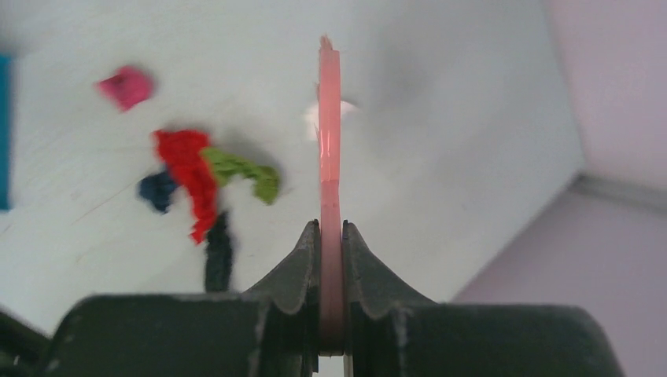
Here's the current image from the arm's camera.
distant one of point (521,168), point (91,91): Point (521,168)
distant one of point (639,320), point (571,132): Point (571,132)
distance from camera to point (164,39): 30.2 cm
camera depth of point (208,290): 36.8 cm
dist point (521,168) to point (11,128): 61.5 cm
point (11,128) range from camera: 27.5 cm
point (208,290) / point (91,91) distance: 22.2 cm
